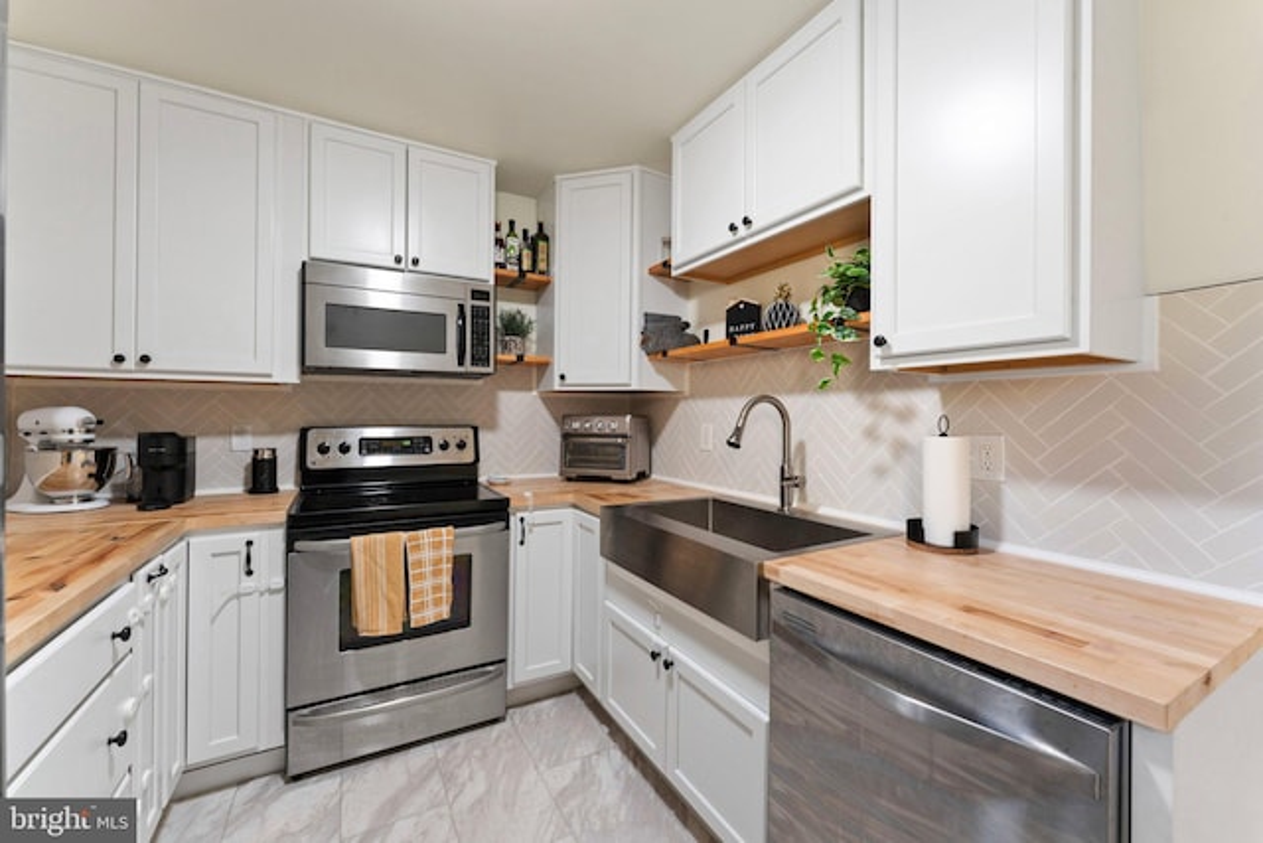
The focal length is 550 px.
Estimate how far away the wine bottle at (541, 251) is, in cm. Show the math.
Edge pixels: (540, 221), (540, 274)
Physical span ≈ 26.7 cm
Span in the image = 274 − 221 = 53 px
Depth = focal length × physical span / span in the image = 550 × 26.7 / 53 = 277.1 cm
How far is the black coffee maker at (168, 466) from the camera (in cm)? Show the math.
Edge pixels: (164, 431), (164, 509)
Physical span ≈ 26.9 cm
Span in the image = 509 − 431 = 78 px
Depth = focal length × physical span / span in the image = 550 × 26.9 / 78 = 189.7 cm
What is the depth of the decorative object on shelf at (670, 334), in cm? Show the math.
Edge pixels: (639, 340), (700, 340)
Physical span ≈ 27.5 cm
Span in the image = 700 − 639 = 61 px
Depth = focal length × physical span / span in the image = 550 × 27.5 / 61 = 248.0 cm
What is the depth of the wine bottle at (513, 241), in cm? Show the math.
Edge pixels: (512, 219), (512, 270)
Physical span ≈ 24.4 cm
Span in the image = 270 − 219 = 51 px
Depth = focal length × physical span / span in the image = 550 × 24.4 / 51 = 263.1 cm
